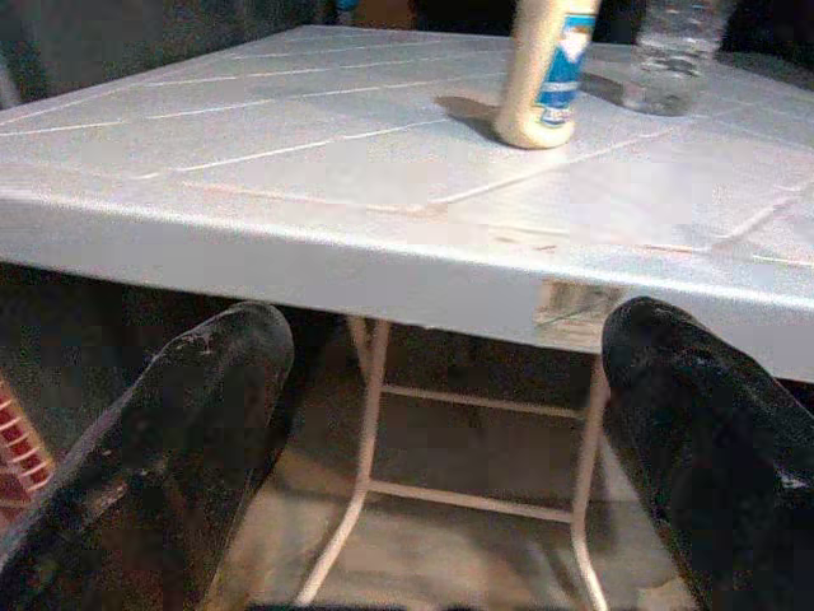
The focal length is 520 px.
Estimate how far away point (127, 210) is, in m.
0.250
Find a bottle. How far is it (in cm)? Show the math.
Location: (552, 32)
Edge pixels: (513, 64), (578, 77)
Size in pixels = √((578 - 513)² + (77 - 64)²) = 66 px
Physical size ≈ 4.1 cm
Depth = focal length · physical size / size in pixels = 520 · 4.1 / 66 = 32.3 cm
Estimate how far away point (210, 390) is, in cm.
7.0
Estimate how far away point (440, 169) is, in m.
0.310
